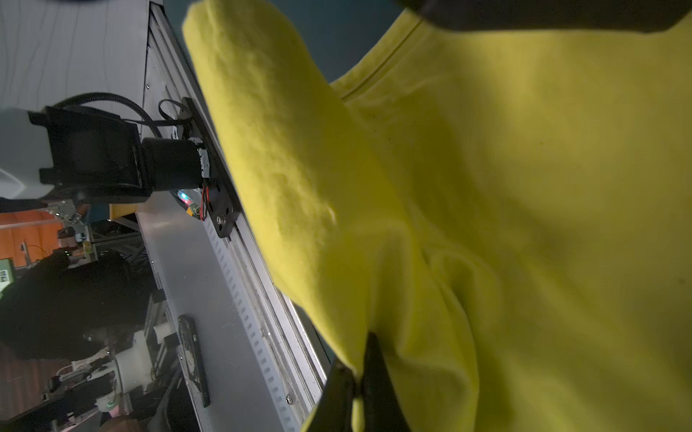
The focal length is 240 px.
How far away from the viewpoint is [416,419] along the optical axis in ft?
0.30

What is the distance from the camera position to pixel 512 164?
105 mm

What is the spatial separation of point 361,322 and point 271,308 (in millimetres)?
246

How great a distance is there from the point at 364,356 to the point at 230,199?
276 mm

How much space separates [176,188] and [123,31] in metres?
0.37

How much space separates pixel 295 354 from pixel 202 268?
0.28 m

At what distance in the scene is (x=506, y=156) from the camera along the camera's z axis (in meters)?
0.11

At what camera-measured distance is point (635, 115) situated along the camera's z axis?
0.08m

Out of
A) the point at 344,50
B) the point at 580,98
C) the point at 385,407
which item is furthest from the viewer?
the point at 344,50

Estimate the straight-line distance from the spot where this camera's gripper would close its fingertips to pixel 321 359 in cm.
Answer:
17.5

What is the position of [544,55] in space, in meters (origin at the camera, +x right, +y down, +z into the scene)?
(0.076, -0.057, 0.093)

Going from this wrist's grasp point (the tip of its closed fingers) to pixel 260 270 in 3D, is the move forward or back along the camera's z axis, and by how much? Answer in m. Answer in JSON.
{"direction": "forward", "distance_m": 0.208}

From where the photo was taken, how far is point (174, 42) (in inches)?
15.17

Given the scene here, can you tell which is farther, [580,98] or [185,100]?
[185,100]

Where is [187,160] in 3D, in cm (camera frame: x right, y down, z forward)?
(-20.1, -6.2, 30.2)

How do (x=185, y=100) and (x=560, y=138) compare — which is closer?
(x=560, y=138)

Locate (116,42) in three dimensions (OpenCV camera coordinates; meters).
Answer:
(-0.433, -0.297, 0.449)

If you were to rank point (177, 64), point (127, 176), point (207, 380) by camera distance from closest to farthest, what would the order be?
1. point (127, 176)
2. point (177, 64)
3. point (207, 380)

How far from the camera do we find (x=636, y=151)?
8.4 cm

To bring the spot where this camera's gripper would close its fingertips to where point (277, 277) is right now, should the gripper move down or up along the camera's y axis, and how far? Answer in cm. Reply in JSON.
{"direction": "up", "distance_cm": 2.8}

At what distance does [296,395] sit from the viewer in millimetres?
282

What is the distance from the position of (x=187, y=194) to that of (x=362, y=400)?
0.40 metres

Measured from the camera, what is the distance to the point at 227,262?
36.6cm

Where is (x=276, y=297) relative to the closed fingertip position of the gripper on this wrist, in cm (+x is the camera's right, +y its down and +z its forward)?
(-9.1, 4.2, 19.4)

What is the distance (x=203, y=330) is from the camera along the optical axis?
0.51m

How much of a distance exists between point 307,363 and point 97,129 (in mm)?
297

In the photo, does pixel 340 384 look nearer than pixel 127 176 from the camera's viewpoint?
Yes
